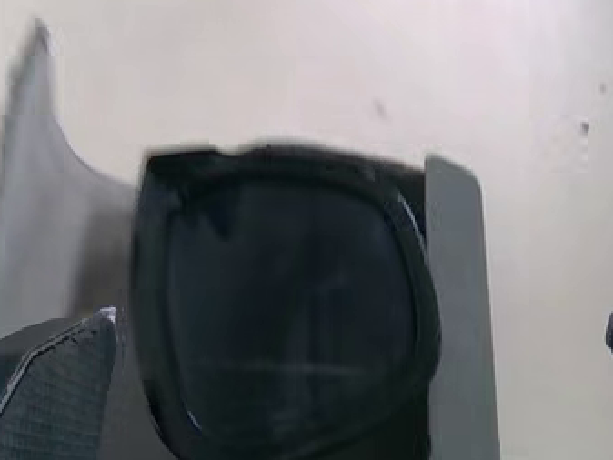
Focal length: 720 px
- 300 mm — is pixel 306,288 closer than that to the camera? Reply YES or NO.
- YES
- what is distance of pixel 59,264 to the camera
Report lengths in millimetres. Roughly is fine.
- It's about 147 mm away.
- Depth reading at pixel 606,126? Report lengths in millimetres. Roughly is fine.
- 216 mm.
